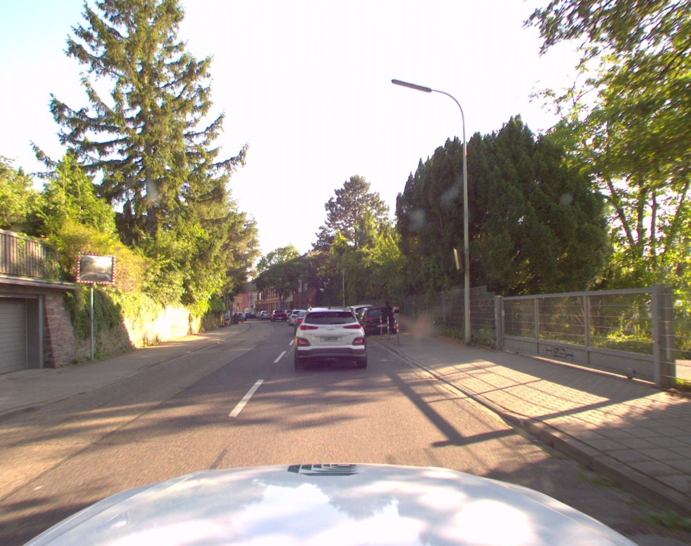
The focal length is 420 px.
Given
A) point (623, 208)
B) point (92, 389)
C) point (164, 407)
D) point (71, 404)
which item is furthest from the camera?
point (623, 208)

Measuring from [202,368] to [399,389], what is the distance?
5855 mm

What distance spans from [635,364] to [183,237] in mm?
21518

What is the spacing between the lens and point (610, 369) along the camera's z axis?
7.96 m

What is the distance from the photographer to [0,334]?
9.87 metres

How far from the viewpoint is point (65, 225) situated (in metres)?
15.0

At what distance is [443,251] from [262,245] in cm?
4053

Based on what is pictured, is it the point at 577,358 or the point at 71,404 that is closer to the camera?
the point at 71,404

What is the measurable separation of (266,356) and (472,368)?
657cm

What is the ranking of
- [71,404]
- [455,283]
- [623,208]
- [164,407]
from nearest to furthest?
1. [164,407]
2. [71,404]
3. [455,283]
4. [623,208]

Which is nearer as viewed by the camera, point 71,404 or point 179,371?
point 71,404

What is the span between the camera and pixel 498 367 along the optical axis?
956 centimetres

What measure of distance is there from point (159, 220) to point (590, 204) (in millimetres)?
21026

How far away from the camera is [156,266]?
1968cm

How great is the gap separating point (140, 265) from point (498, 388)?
15829mm

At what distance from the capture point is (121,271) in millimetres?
15712

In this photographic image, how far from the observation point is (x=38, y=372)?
10363 mm

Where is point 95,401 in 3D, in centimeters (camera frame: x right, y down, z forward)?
(-466, 234, 733)

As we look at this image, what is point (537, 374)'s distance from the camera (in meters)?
8.39

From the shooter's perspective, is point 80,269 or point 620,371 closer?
point 620,371

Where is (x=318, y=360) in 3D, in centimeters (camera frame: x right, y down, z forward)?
(-68, 211, 1010)

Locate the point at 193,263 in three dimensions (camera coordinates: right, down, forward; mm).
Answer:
(-8899, -505, 23944)

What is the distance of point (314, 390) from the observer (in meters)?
7.63
